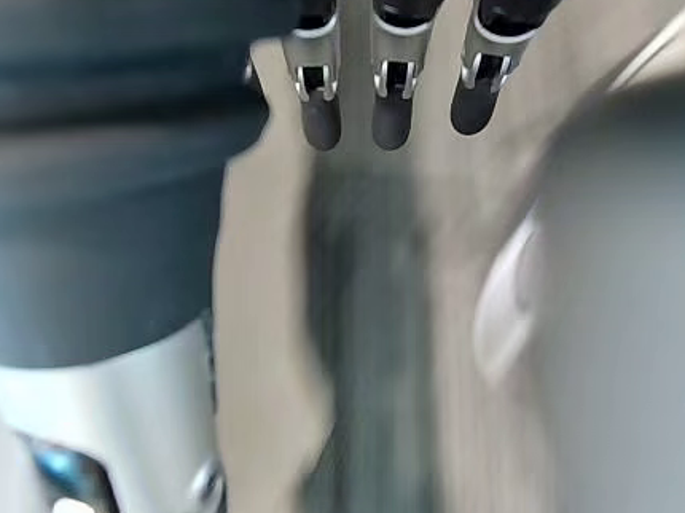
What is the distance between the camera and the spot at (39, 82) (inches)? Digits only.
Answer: 1.8
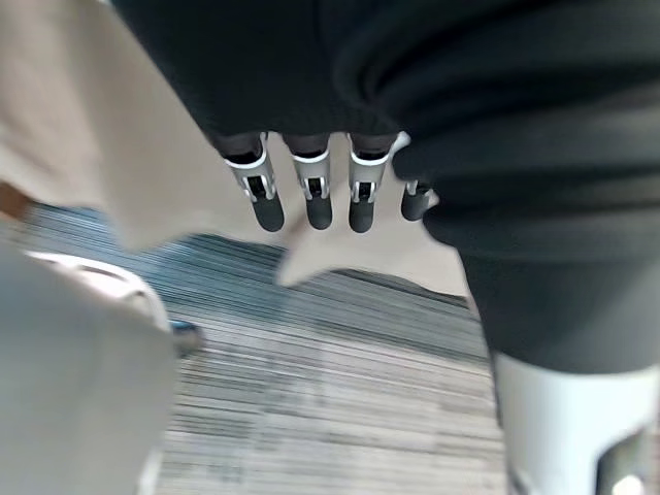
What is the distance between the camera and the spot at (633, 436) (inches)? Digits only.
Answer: 2.5
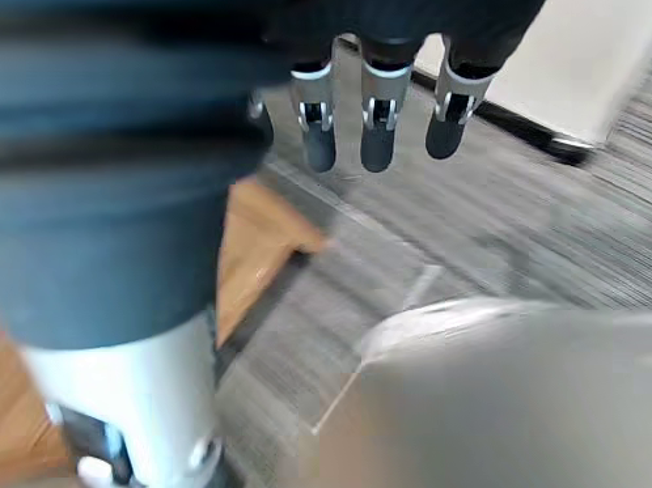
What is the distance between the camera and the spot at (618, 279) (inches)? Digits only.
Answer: 22.7
